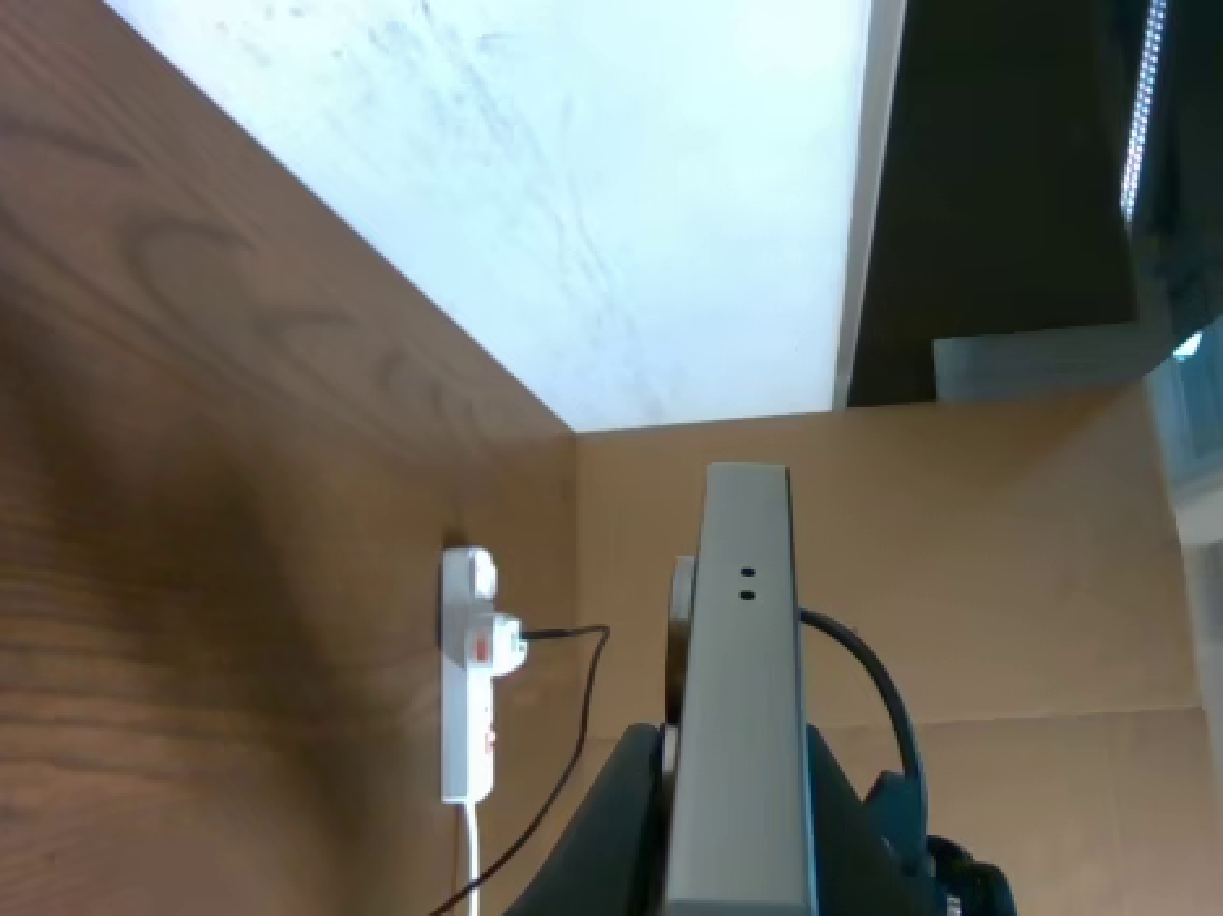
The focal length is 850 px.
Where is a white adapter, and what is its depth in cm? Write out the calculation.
Pixel: (481, 648)
Edge pixels: (483, 549), (483, 797)
Size in the image = 797 - 549 = 248 px
Real size: about 20.6 cm
Distance from the camera = focal length * real size / size in the image = 850 * 20.6 / 248 = 70.6 cm
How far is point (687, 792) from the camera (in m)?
0.074
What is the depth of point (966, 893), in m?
0.299
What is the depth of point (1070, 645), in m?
1.033
